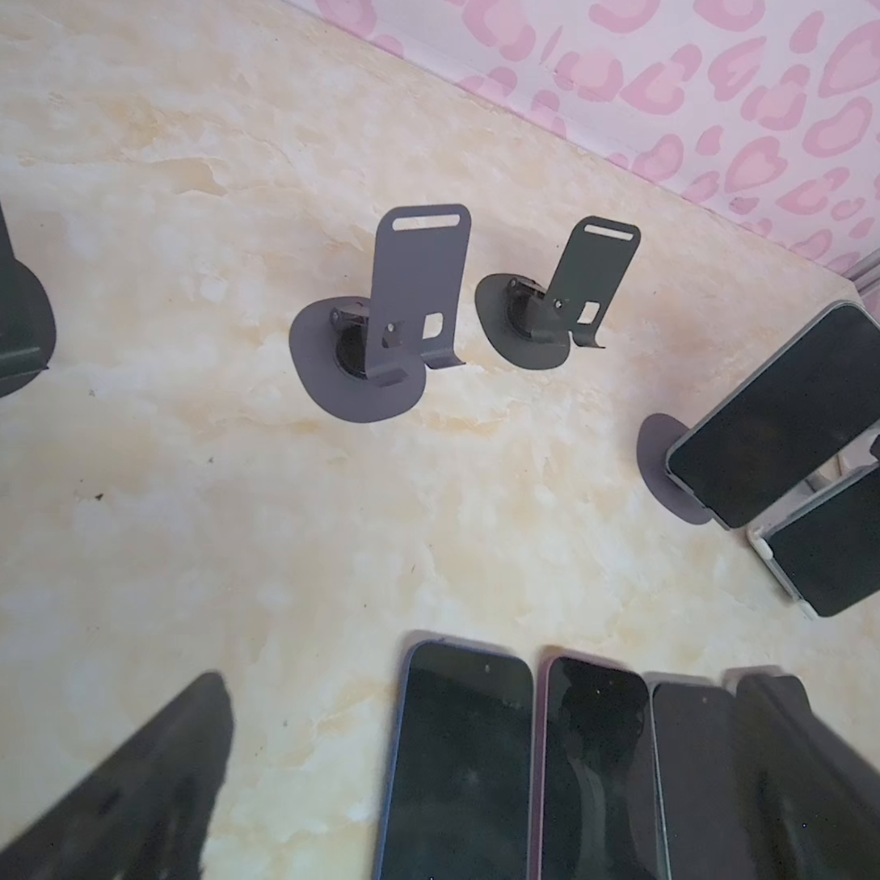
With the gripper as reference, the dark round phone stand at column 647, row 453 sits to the right.
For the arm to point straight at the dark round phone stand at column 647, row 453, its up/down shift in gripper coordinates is 13.8 centimeters down.
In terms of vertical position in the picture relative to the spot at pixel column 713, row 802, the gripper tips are further up.
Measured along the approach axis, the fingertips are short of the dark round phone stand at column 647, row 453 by 29.3 centimeters.
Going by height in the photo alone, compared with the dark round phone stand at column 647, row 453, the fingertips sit lower.
